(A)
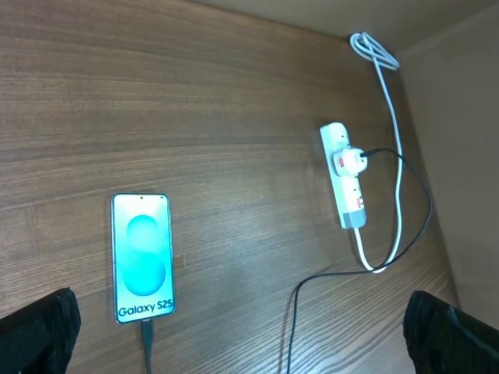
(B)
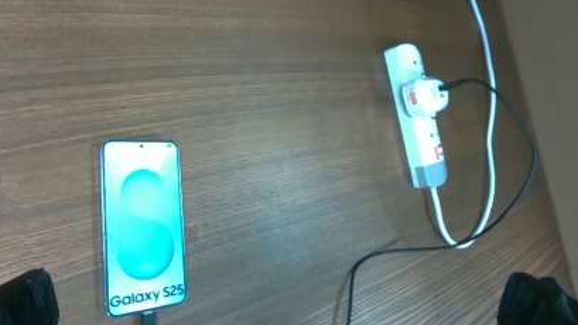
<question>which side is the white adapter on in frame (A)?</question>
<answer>Right</answer>
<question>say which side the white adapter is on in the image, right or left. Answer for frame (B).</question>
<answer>Right</answer>
